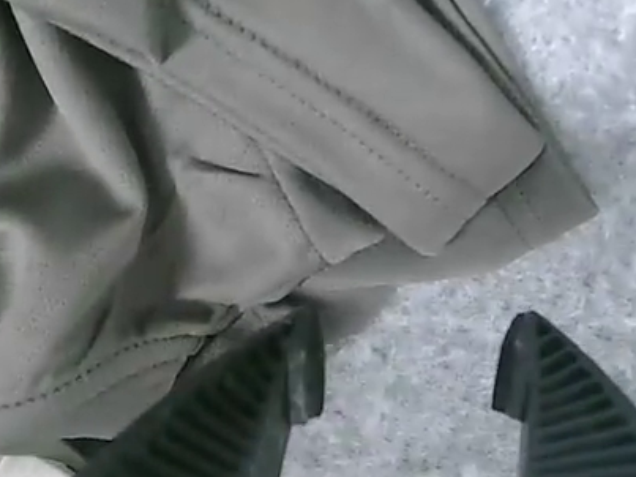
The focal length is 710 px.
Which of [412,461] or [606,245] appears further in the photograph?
[412,461]

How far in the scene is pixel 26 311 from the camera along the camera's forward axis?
167 mm

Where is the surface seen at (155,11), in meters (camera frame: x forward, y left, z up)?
(0.151, 0.034, 0.047)

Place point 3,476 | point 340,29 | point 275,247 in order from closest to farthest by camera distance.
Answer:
1. point 340,29
2. point 275,247
3. point 3,476

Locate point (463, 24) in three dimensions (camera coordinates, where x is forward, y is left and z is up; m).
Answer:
(0.156, -0.032, 0.047)

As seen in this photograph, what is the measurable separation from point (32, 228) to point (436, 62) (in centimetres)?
9.6

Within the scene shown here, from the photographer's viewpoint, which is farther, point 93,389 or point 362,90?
point 93,389

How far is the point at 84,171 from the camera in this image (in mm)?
171

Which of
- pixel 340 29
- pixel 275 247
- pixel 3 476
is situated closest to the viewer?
pixel 340 29

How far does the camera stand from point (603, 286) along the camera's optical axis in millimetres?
186

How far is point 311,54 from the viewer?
153 mm

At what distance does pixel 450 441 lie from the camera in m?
0.22

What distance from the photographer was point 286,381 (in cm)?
12.0

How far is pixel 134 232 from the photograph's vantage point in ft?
0.56

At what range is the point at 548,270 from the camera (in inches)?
7.31

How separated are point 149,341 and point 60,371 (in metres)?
0.02

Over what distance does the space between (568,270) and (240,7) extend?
10.6cm

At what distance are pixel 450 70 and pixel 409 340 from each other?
81 mm

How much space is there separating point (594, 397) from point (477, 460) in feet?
0.41

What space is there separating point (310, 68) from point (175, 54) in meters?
0.03

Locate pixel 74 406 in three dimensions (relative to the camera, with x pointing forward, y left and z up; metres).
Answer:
(0.186, 0.061, -0.042)

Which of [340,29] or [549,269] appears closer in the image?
[340,29]

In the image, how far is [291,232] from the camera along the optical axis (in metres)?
0.18
